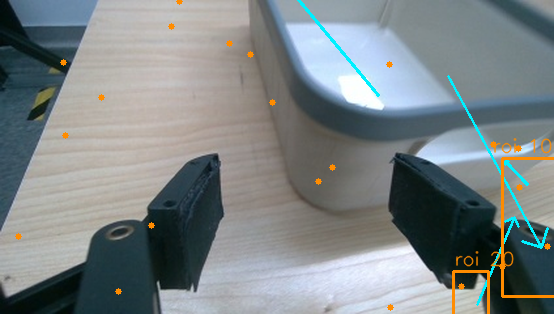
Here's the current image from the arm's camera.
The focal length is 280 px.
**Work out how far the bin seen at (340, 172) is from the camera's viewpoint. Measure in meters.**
0.149

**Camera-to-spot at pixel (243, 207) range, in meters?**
0.180

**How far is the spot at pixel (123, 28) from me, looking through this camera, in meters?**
0.303

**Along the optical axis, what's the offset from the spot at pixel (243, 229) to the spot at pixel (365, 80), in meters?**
0.108

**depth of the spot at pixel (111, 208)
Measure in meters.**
0.170

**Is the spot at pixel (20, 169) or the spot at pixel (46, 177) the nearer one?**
spot at pixel (46, 177)

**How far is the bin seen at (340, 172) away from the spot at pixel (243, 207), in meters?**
0.067

